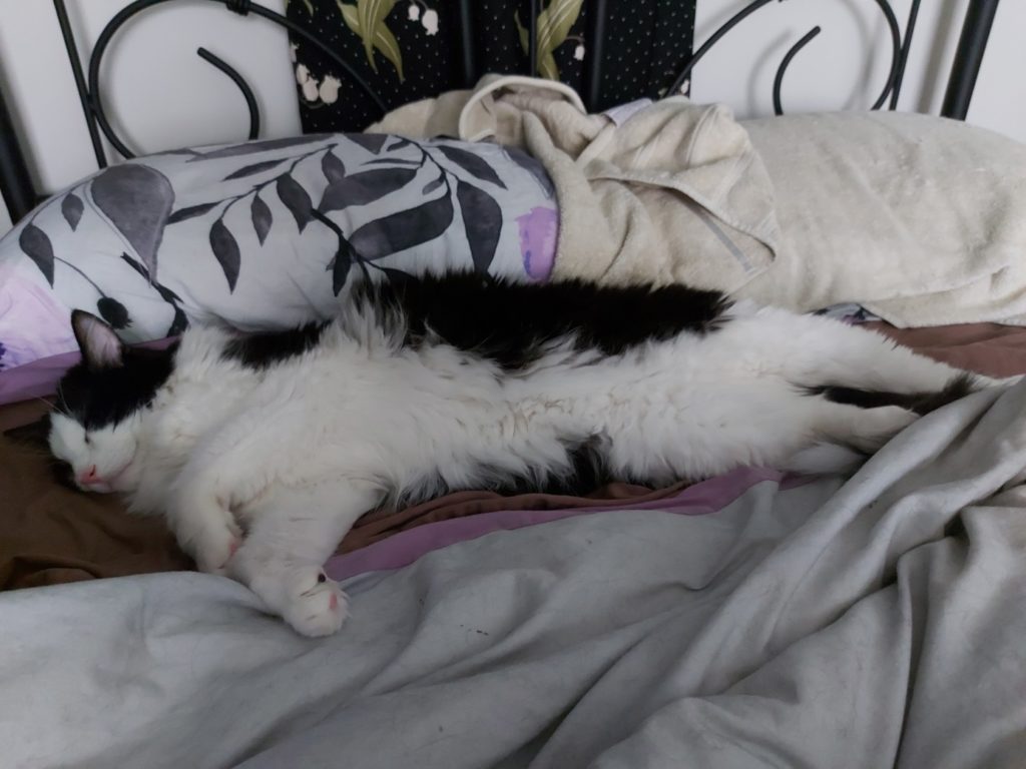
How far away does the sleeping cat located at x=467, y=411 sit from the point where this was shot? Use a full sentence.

The z-distance from the camera to the sleeping cat located at x=467, y=411 is 68.7 cm.

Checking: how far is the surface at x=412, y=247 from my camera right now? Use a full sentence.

From the lens, the surface at x=412, y=247 is about 73.9 cm away.

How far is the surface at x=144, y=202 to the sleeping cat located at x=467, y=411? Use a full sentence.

The 3D distance between the surface at x=144, y=202 and the sleeping cat located at x=467, y=411 comes to 31.1 cm.

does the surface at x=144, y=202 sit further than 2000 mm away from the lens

nope

